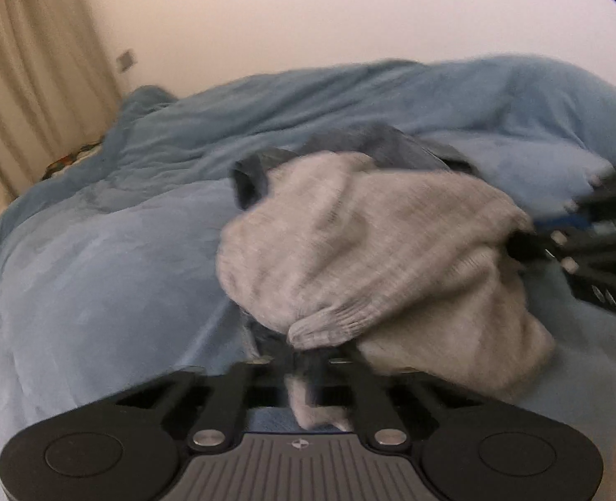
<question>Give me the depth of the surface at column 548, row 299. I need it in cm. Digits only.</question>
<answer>17.8</answer>
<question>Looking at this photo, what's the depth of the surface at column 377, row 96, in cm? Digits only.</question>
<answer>55.4</answer>
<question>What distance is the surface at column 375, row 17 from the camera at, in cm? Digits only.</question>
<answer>58.4</answer>
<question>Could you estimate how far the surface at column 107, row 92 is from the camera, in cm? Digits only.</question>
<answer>127.5</answer>
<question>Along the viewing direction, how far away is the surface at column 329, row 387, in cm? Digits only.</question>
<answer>9.2</answer>
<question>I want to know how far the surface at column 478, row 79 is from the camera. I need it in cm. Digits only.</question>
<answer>41.3</answer>
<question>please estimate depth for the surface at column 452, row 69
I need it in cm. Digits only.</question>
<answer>44.9</answer>
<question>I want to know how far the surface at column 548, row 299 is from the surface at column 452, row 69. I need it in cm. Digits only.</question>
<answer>45.8</answer>
